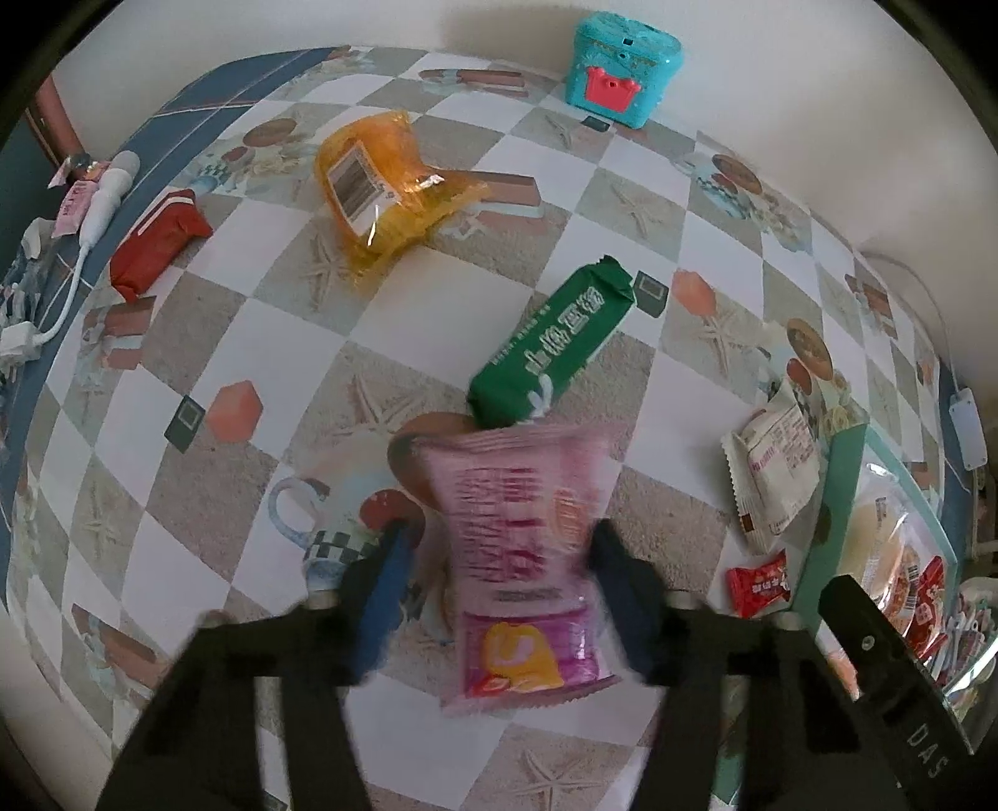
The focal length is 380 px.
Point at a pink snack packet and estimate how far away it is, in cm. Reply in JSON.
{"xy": [521, 549], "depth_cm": 10.7}
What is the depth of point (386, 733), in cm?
11.9
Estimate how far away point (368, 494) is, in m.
0.14
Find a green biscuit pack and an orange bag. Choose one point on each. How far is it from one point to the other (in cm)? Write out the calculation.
Green biscuit pack: pixel (552, 340), depth ≈ 12.3 cm
Orange bag: pixel (381, 188), depth ≈ 12.9 cm
Difference across the image ≈ 9.5 cm
Depth difference = 12.9 - 12.3 = 0.6 cm
Straight-line distance = √(difference across the image² + depth difference²) = √(9.5² + 0.6²) = 9.5 cm
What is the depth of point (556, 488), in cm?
11.1
